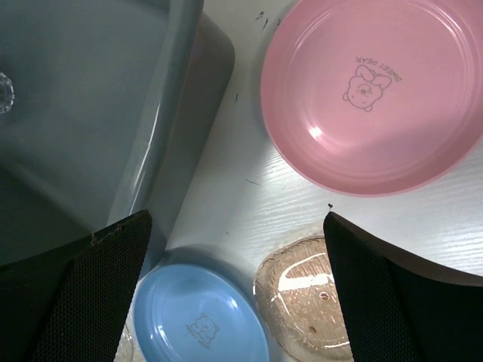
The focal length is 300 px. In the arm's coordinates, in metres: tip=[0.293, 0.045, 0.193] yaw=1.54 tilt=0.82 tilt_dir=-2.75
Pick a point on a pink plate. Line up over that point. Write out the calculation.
Pink plate: at (373, 90)
Where the gripper would land: (305, 179)
Gap right in the picture ≈ 0.055 m
Gap up in the picture ≈ 0.084 m
Picture right, in the arm's axes = (cos(yaw), sin(yaw)) = (cos(1.54), sin(1.54)) = (0.031, 1.000)
Picture up, in the arm's axes = (-sin(yaw), cos(yaw)) = (-1.000, 0.031)
Move = gap right × picture right + gap up × picture up = 0.055 × (0.031, 1.000) + 0.084 × (-1.000, 0.031) = (-0.082, 0.058) m
Goal = tip + move = (0.293, 0.045) + (-0.082, 0.058) = (0.211, 0.103) m
Length of the move = √((-0.082)² + 0.058²) = 0.100 m
Already lined up (within 0.02 m)? 0.100 ≥ 0.02, so no
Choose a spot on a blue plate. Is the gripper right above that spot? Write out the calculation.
Blue plate: at (193, 317)
Where the gripper would land: (305, 179)
Gap right in the picture ≈ -0.149 m
Gap up in the picture ≈ -0.198 m
Picture right, in the arm's axes = (cos(yaw), sin(yaw)) = (cos(1.54), sin(1.54)) = (0.031, 1.000)
Picture up, in the arm's axes = (-sin(yaw), cos(yaw)) = (-1.000, 0.031)
Move = gap right × picture right + gap up × picture up = -0.149 × (0.031, 1.000) + (-0.198) × (-1.000, 0.031) = (0.193, -0.155) m
Goal = tip + move = (0.293, 0.045) + (0.193, -0.155) = (0.486, -0.110) m
Length of the move = √(0.193² + (-0.155)²) = 0.248 m
Lined up (within 0.02 m)? 0.248 ≥ 0.02, so no
